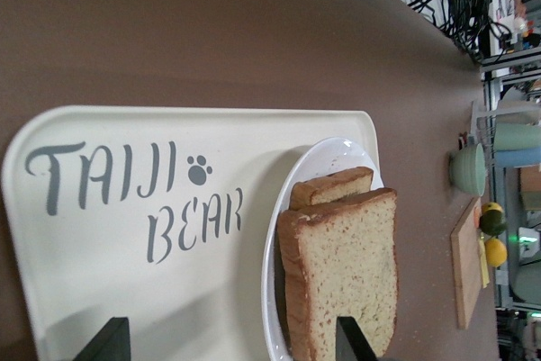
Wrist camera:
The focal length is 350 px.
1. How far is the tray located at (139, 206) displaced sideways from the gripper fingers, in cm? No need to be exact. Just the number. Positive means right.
-5
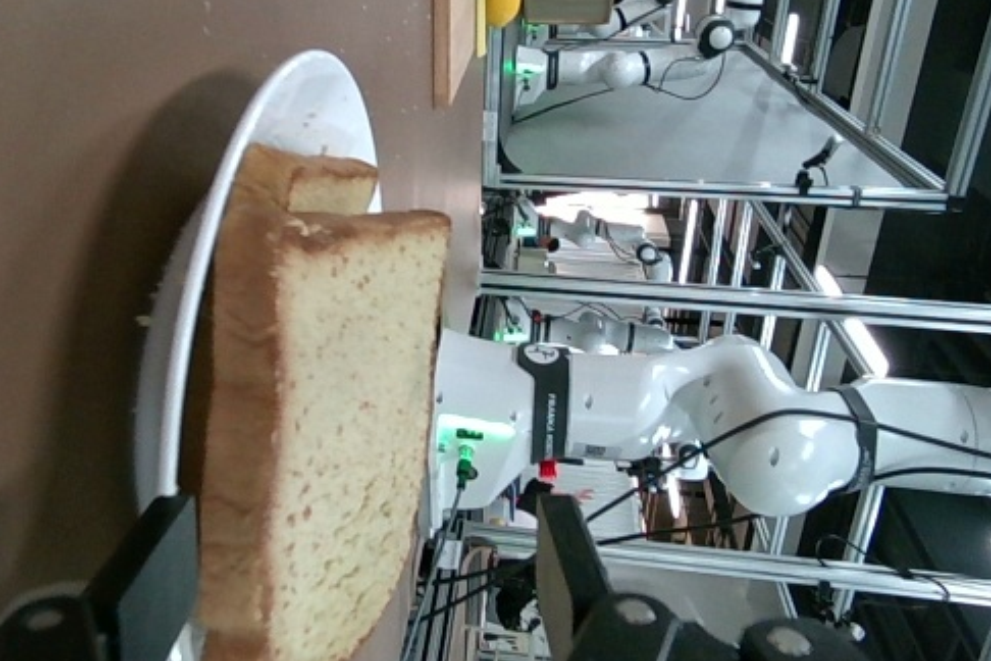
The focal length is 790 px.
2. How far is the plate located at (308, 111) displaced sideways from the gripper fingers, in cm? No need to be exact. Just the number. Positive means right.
-3
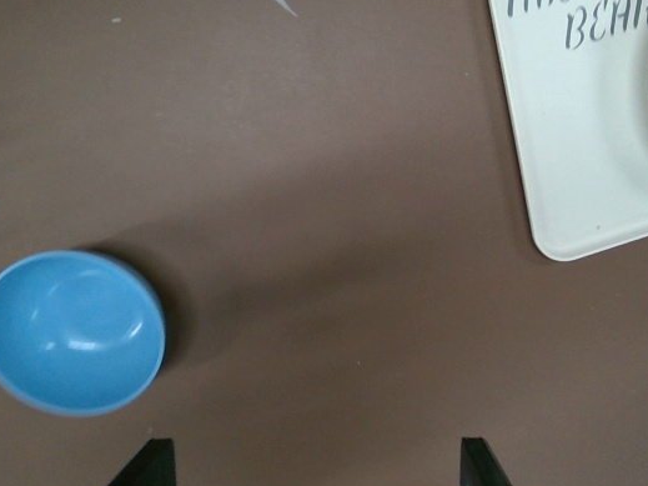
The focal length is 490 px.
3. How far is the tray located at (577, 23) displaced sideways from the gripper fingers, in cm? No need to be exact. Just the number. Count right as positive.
20
